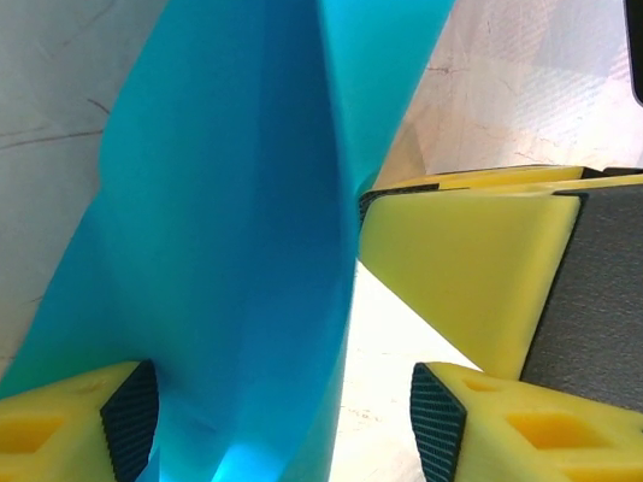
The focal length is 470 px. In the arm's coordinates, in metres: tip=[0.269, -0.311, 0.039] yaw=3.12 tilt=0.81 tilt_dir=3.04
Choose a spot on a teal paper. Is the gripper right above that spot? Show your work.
Teal paper: pixel (206, 266)
Spot straight below the gripper: (235, 347)
Offset right in the image ≈ -0.004 m
Offset up in the image ≈ 0.023 m
Image right, in the arm's axes = (cos(yaw), sin(yaw)) = (cos(3.12), sin(3.12)) = (-1.000, 0.022)
Image up, in the arm's axes = (-sin(yaw), cos(yaw)) = (-0.022, -1.000)
Move = offset right × image right + offset up × image up = -0.004 × (-1.000, 0.022) + 0.023 × (-0.022, -1.000) = (0.003, -0.023) m
Target = tip + move = (0.269, -0.311) + (0.003, -0.023) = (0.272, -0.334) m
Distance to move = √(0.003² + (-0.023)²) = 0.023 m
Lined up (within 0.02 m)? 0.023 ≥ 0.02, so no
